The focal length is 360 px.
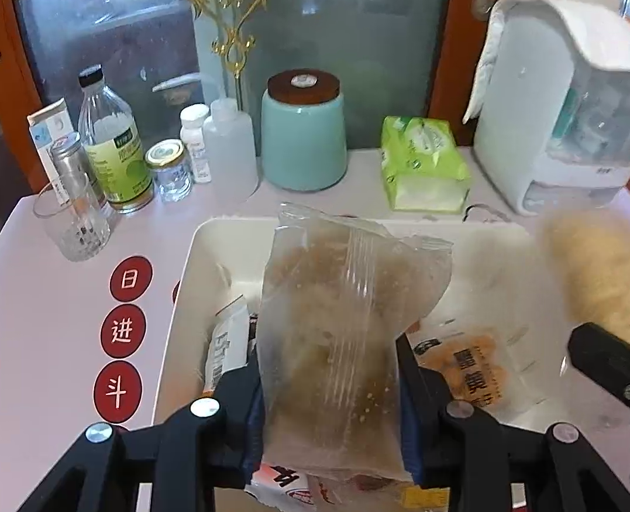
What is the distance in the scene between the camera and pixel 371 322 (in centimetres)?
9.9

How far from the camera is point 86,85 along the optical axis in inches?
12.21

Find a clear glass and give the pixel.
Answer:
[73,224]

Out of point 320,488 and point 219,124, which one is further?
point 219,124

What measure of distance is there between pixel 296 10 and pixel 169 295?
14.95 inches

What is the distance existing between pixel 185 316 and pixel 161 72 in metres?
0.34

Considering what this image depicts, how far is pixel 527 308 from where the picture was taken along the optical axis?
0.30m

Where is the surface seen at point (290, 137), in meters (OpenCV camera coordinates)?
(-0.029, -0.136, 0.398)

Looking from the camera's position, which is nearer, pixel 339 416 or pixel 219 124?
pixel 339 416

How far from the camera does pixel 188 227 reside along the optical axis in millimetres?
422

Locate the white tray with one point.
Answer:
(189, 287)

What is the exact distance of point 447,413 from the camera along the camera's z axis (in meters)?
0.07

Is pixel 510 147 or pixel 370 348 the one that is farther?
pixel 510 147

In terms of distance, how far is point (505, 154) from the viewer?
16.37 inches

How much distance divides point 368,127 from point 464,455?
54.0 centimetres

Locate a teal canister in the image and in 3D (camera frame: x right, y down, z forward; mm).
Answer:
(304, 130), at (-12, -141, 390)

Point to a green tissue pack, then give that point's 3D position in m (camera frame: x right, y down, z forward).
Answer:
(423, 164), at (0.126, -0.106, 0.398)

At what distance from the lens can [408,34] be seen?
16.89 inches

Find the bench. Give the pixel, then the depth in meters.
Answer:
[37,351], 0.304 meters

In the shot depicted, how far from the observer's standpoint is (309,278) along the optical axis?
0.328 feet

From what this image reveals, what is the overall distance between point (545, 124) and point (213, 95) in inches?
16.78

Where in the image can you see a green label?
(114,147)

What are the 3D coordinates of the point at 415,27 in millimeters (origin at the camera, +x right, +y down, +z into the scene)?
(140, -323, 422)
